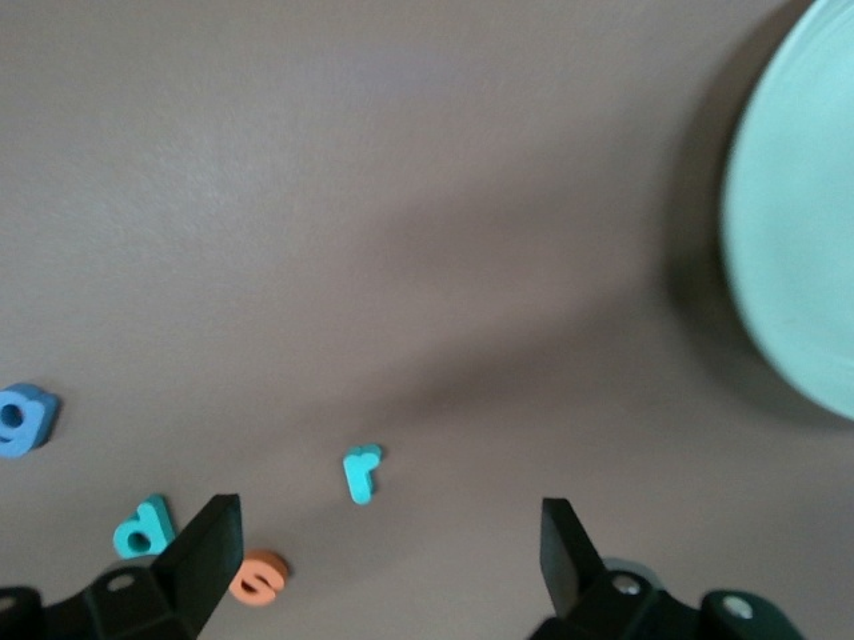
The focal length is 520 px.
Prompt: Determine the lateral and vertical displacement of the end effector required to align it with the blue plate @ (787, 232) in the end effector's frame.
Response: right 15.7 cm, then up 9.0 cm

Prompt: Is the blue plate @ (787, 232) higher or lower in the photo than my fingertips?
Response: higher

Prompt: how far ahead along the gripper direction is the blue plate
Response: 5.4 cm

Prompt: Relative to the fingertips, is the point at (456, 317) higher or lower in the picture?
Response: higher

